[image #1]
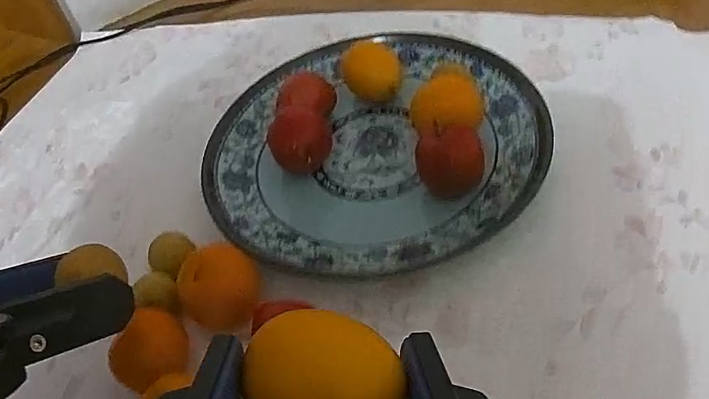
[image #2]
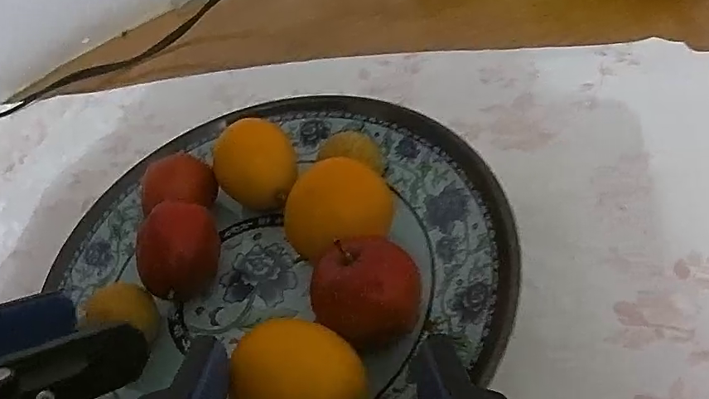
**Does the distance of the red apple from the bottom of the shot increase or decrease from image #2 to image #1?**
increase

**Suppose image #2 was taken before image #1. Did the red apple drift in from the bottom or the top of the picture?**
the bottom

